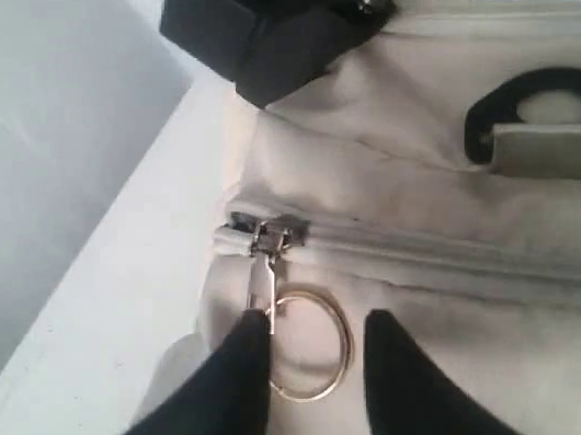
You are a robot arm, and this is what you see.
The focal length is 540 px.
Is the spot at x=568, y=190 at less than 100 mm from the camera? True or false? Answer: false
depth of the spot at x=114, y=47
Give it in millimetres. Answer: Looks like 699 mm.
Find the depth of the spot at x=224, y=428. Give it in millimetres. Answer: About 74 mm.
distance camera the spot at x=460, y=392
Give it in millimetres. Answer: Its depth is about 84 mm.
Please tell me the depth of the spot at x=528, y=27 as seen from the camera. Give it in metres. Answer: Roughly 0.150 m from the viewpoint.
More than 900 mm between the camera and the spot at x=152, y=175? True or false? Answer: false
